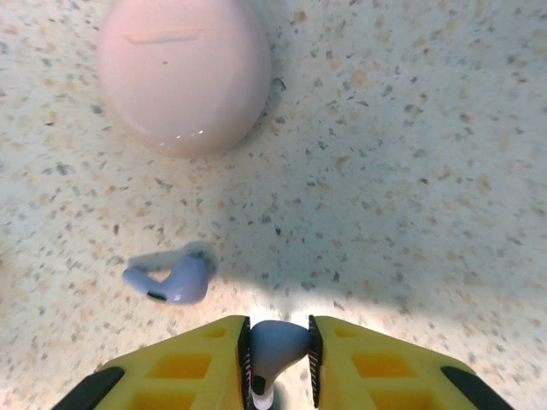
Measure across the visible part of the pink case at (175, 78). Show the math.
Real span ~ 4.7 cm
Opposite edges: (100, 78), (270, 78)
Span in pixels = 270 - 100 = 170 px
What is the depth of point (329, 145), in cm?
10.2
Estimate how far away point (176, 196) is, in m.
0.114
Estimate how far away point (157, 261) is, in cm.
12.1
